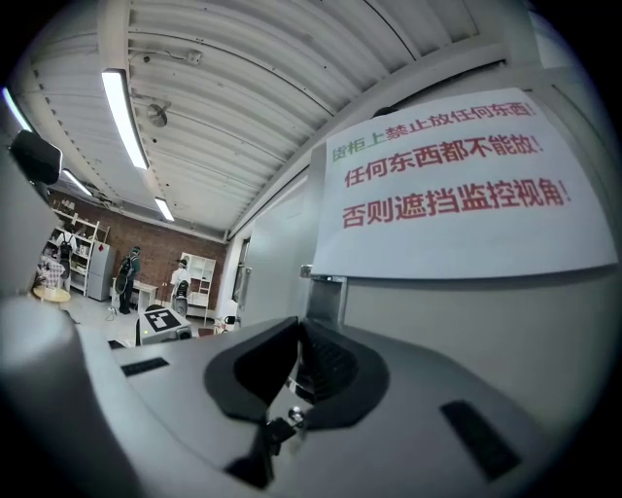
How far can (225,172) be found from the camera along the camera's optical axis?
1.700m

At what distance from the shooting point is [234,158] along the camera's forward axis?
1.453 meters

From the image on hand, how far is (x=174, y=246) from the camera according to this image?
332.5cm

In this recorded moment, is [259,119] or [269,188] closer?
[259,119]

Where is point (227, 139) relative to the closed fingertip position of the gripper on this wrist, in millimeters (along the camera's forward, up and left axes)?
(1090, 1153, 787)

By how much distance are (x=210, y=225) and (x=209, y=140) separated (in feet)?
10.417

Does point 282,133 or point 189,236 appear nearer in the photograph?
point 282,133

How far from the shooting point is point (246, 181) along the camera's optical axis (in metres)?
1.883

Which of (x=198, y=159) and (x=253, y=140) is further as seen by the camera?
(x=198, y=159)

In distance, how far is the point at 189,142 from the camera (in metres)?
1.165

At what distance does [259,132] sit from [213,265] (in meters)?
3.952

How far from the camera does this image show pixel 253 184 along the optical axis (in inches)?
76.14

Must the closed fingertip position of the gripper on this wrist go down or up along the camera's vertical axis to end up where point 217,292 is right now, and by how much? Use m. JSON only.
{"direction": "down", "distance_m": 1.259}

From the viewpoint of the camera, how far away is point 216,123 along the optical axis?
0.992m

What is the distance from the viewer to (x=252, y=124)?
1042 mm

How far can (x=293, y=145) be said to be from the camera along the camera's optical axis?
126.8cm

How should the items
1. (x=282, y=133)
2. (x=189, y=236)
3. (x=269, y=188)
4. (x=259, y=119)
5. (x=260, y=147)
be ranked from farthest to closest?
(x=189, y=236)
(x=269, y=188)
(x=260, y=147)
(x=282, y=133)
(x=259, y=119)

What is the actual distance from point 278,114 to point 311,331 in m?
1.458

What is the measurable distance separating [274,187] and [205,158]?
956 mm

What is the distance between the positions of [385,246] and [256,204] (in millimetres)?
2270

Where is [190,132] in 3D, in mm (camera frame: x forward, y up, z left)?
(1048, 1185, 1185)

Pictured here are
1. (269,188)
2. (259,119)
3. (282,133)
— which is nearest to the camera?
(259,119)

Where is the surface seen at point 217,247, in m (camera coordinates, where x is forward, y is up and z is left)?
(4.050, 0.005, 2.674)

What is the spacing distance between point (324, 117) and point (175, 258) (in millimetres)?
4652

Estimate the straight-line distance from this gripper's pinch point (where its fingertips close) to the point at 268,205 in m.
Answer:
2.012

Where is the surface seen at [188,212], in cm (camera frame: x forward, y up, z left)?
(304.3, 87.6, 293.4)
